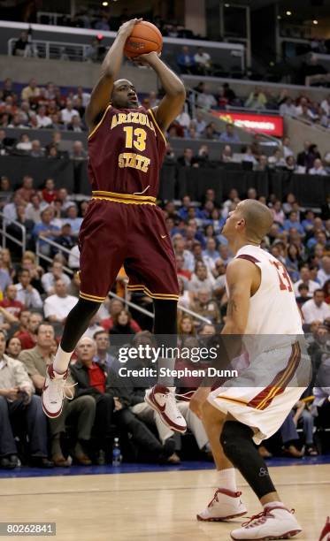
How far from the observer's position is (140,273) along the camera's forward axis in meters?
5.92

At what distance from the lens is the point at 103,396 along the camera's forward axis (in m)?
10.2

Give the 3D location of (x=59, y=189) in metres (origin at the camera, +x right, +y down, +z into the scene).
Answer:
(-1.94, -1.49, 17.28)

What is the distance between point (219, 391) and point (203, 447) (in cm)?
508

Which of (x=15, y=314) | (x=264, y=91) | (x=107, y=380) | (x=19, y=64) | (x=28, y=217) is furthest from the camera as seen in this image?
(x=264, y=91)

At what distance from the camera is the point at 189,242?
636 inches

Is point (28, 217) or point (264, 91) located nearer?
point (28, 217)

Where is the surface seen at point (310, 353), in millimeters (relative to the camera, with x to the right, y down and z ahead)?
(1727, 979, 11078)

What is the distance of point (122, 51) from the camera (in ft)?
18.8

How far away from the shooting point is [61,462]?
9.96m

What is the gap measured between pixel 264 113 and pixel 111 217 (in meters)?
22.3

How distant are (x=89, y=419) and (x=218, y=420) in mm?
4168

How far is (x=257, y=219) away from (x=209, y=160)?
15.0 m

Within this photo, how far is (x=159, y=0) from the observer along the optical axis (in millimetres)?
33031

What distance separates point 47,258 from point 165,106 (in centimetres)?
893

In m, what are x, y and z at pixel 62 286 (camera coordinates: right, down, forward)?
(-1.38, 0.22, 12.62)

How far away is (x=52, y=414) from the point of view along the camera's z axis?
619 centimetres

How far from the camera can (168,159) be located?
1944 cm

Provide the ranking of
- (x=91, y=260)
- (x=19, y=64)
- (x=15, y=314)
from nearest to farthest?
(x=91, y=260)
(x=15, y=314)
(x=19, y=64)

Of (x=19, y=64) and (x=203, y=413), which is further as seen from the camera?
(x=19, y=64)

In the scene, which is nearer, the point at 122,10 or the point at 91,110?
the point at 91,110

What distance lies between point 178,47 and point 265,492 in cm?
2507

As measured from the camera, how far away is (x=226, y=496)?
6.21m
